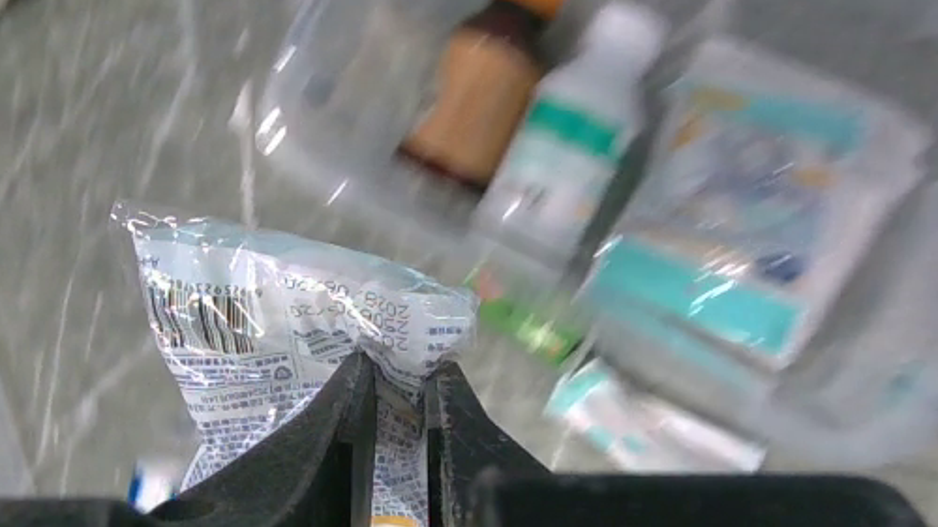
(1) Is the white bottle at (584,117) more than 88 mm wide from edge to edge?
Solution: Nope
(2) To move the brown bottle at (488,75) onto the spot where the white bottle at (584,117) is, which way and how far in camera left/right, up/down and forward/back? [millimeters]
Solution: Right by 36 mm; down by 20 mm; back by 13 mm
